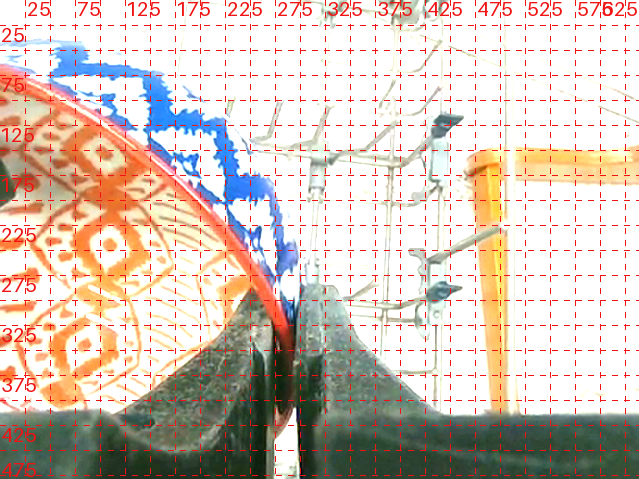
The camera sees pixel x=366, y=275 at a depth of 41.5 cm.
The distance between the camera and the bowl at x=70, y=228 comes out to 18.2 cm.
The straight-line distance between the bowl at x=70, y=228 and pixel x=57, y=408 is 5.1 cm.
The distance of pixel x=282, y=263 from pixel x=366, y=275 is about 29.0 cm.
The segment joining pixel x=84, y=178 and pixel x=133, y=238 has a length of 2.1 cm.
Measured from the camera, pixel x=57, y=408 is 18.5 cm away.
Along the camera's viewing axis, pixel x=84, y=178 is 17.3 cm out.
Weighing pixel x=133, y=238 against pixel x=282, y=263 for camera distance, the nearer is pixel x=282, y=263.
